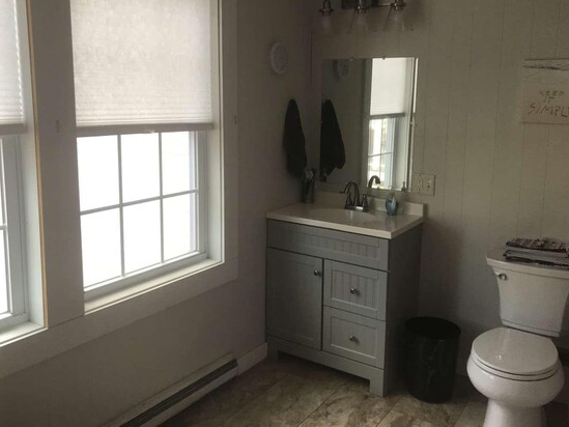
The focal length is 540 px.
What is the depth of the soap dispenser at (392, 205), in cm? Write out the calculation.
Opposite edges: (391, 192), (393, 215)
True span ≈ 12.8 cm
Span in pixels = √((393 − 391)² + (215 − 192)²) = 23 px
Distance = focal length × true span ÷ span in pixels = 540 × 12.8 ÷ 23 = 300.5 cm
